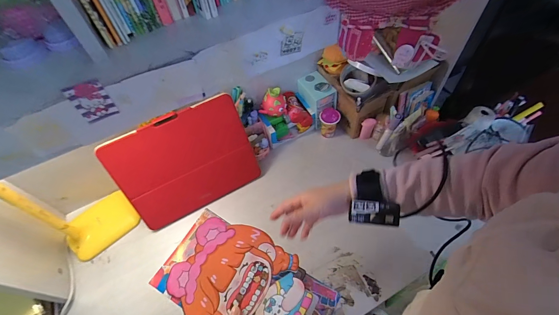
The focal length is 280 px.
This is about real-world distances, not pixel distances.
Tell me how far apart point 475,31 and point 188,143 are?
68.2 cm

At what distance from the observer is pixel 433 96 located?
0.736 metres

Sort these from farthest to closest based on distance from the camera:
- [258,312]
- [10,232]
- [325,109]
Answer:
1. [325,109]
2. [10,232]
3. [258,312]

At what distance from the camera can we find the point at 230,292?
42.2 centimetres

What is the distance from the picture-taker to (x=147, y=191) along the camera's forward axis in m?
0.616

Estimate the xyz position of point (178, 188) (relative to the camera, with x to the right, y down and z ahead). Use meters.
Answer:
(-0.231, 0.070, 0.645)

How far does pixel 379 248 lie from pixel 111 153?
1.929 ft

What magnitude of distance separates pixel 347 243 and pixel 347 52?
0.404 m

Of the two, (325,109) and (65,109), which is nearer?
(65,109)

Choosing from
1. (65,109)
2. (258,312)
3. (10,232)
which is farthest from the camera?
(10,232)

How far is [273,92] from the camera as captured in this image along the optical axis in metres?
0.698

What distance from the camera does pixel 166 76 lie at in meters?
0.323

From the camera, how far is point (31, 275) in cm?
51.4

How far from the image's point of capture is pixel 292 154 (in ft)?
2.525

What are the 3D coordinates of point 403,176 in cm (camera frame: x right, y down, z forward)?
(18.8, 2.9, 42.8)

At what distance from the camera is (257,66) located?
15.22 inches

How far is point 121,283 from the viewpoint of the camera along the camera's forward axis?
1.930 feet

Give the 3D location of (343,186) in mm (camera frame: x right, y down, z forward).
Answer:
(105, 47, 461)

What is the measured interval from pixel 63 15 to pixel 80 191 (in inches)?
21.10

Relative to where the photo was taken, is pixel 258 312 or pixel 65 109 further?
pixel 258 312

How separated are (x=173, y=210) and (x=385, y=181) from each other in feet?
1.542

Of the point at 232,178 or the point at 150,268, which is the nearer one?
the point at 150,268

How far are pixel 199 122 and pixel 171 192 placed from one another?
0.175 metres
